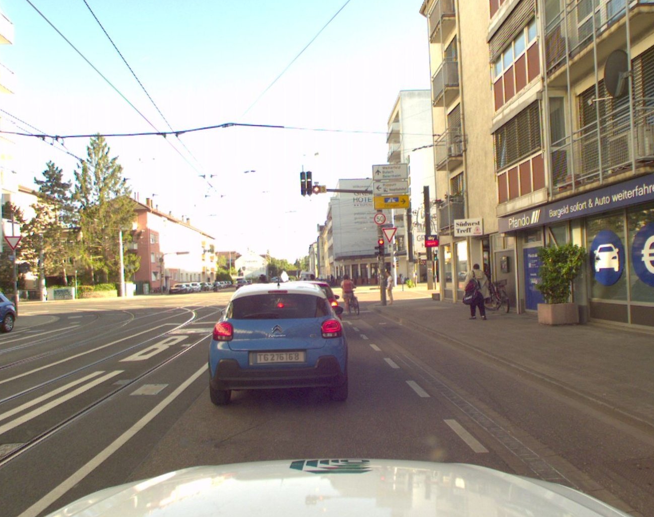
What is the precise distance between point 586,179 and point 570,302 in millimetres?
2852

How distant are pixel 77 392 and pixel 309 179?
57.7 feet

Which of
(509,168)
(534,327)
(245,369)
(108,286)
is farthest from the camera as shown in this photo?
(108,286)

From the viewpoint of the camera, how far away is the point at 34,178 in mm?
58928

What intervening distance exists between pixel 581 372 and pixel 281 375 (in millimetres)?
4066

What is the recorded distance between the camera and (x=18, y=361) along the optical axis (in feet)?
32.3

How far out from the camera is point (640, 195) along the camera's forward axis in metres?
8.76

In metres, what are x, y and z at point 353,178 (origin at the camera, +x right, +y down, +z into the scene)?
(4.01, -11.92, 74.72)

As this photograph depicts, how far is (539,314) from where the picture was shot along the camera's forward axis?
465 inches

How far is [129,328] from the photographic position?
16.2 metres

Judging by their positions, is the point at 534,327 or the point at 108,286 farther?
the point at 108,286

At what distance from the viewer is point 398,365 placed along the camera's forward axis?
27.4 feet

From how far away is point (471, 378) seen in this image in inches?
274

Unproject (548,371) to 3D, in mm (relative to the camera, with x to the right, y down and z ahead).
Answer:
(3062, 1549, 6723)

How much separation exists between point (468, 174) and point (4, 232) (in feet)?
77.6

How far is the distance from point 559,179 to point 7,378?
11.8 metres

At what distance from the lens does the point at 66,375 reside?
8128 mm

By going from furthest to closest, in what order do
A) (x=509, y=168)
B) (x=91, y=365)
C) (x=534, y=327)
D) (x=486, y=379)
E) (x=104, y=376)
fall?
(x=509, y=168), (x=534, y=327), (x=91, y=365), (x=104, y=376), (x=486, y=379)

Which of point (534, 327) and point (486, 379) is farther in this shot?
point (534, 327)

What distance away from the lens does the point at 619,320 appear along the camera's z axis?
33.7ft

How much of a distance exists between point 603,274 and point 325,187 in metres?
14.6

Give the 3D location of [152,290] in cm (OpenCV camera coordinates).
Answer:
(-2442, 449, 6782)

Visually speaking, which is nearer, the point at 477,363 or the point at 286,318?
the point at 286,318
